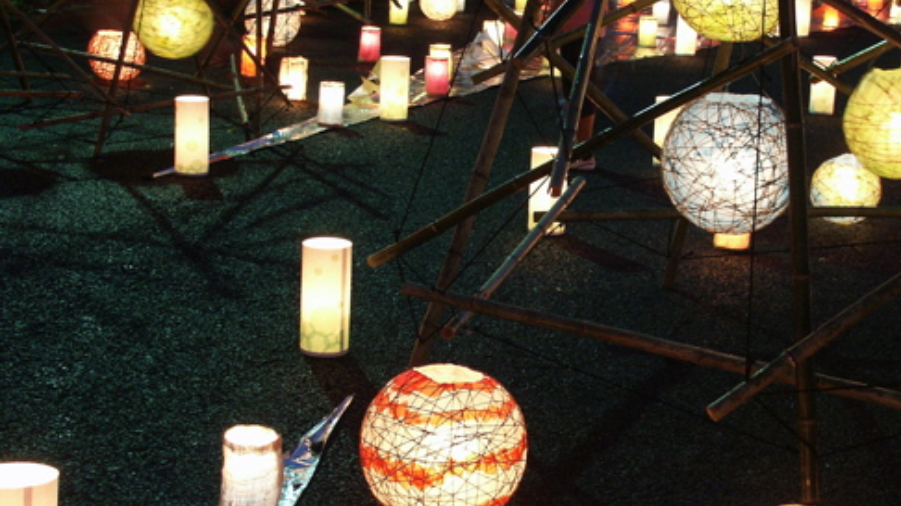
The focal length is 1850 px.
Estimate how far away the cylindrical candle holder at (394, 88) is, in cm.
889.2
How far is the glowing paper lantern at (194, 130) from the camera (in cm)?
726.0
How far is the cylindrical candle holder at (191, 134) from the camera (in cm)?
726.0
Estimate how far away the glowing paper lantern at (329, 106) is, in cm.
873.1
